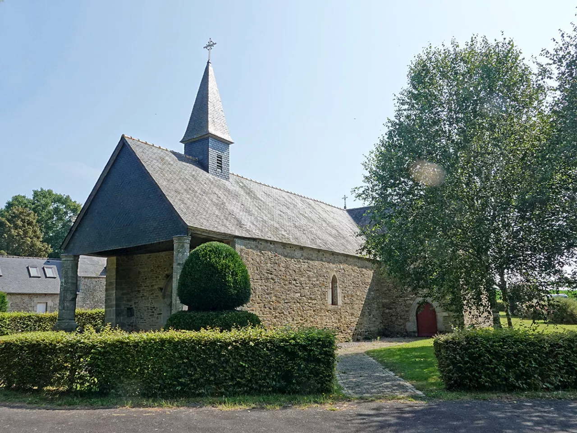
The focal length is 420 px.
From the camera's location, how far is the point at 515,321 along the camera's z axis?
3084cm

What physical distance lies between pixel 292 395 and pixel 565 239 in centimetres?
854

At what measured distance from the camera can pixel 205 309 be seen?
38.6 feet

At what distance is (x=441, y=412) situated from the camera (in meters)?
6.68

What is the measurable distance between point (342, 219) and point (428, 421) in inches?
799

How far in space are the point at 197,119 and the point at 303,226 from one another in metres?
7.17

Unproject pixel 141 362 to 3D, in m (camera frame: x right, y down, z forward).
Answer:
(-2.72, 2.70, 7.84)

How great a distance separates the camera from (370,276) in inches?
890

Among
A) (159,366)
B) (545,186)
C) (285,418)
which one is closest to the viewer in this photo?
(285,418)

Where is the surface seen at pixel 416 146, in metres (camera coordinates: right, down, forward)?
(4.01, -2.20, 13.33)

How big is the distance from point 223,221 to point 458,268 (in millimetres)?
7899

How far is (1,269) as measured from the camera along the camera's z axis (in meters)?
30.5

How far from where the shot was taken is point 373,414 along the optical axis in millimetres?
6652

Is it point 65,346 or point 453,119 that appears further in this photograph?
point 453,119

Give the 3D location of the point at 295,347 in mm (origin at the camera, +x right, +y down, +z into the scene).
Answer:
(140, 2467, 7969)

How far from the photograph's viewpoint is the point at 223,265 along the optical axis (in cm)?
1173

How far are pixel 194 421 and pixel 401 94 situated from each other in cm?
1237

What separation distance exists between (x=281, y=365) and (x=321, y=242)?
466 inches

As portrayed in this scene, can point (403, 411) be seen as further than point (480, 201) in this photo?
No

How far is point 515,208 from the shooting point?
11734mm

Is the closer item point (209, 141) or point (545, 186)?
point (545, 186)

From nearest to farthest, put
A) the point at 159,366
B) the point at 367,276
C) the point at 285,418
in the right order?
1. the point at 285,418
2. the point at 159,366
3. the point at 367,276

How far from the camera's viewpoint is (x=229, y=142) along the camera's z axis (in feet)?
66.3
